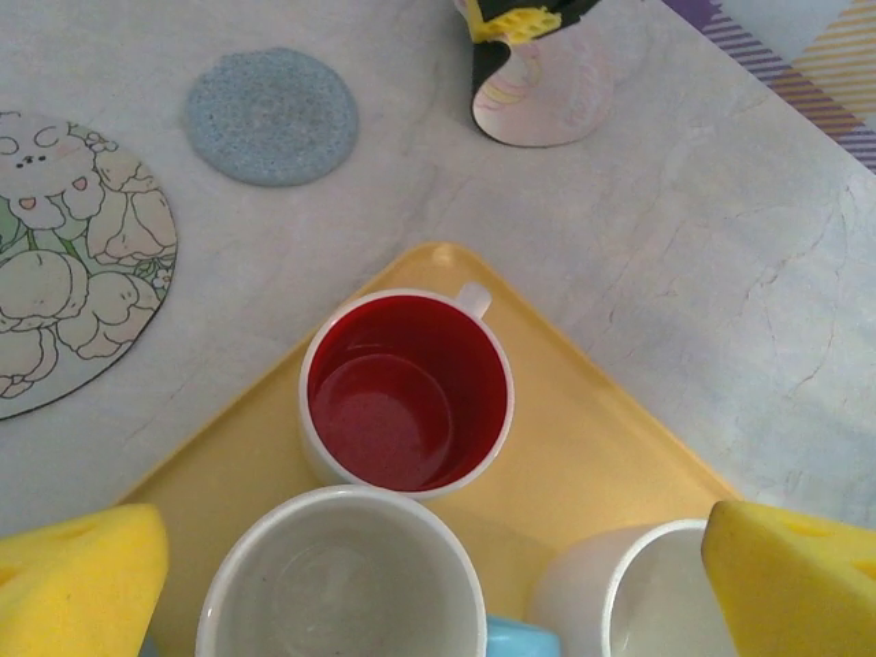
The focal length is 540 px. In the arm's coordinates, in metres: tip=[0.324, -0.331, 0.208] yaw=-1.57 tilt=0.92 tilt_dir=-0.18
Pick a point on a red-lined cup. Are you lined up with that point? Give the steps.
Red-lined cup: pixel (405, 386)
Spot straight below the gripper: (346, 565)
Offset right in the image ≈ 0.026 m
Offset up in the image ≈ 0.086 m
Image right, in the arm's axes = (cos(yaw), sin(yaw)) = (cos(-1.57), sin(-1.57)) = (0.001, -1.000)
Image up, in the arm's axes = (-sin(yaw), cos(yaw)) = (1.000, 0.001)
Move = offset right × image right + offset up × image up = 0.026 × (0.001, -1.000) + 0.086 × (1.000, 0.001) = (0.086, -0.026) m
New position = tip + move = (0.324, -0.331) + (0.086, -0.026) = (0.410, -0.357) m
Distance to move = √(0.086² + (-0.026)²) = 0.090 m
Lined up (within 0.02 m)? 0.090 ≥ 0.02, so no
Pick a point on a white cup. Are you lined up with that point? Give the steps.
White cup: pixel (639, 608)
Spot straight below the gripper: (346, 565)
Offset right in the image ≈ 0.145 m
Offset up in the image ≈ -0.021 m
Image right, in the arm's axes = (cos(yaw), sin(yaw)) = (cos(-1.57), sin(-1.57)) = (0.001, -1.000)
Image up, in the arm's axes = (-sin(yaw), cos(yaw)) = (1.000, 0.001)
Move = offset right × image right + offset up × image up = 0.145 × (0.001, -1.000) + (-0.021) × (1.000, 0.001) = (-0.021, -0.145) m
New position = tip + move = (0.324, -0.331) + (-0.021, -0.145) = (0.303, -0.476) m
Distance to move = √((-0.021)² + (-0.145)²) = 0.147 m
Lined up (within 0.02 m)? 0.147 ≥ 0.02, so no
